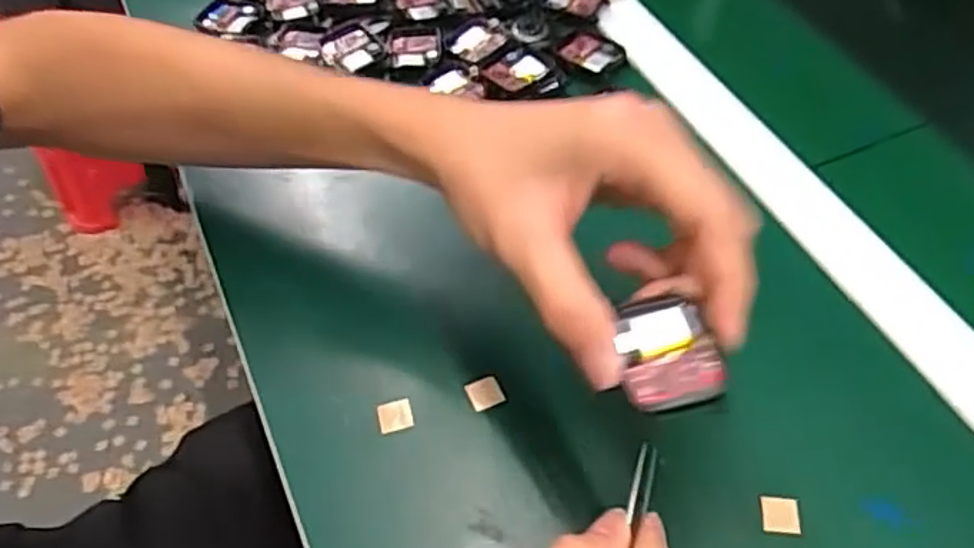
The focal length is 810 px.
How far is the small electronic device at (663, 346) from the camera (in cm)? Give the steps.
Opposite edges: (670, 294), (669, 411)
Physical size ≈ 4.1 cm
Apparent size = √((670 - 669)² + (411 - 294)²) = 117 px
Depth = focal length · physical size / apparent size = 810 · 4.1 / 117 = 28.4 cm
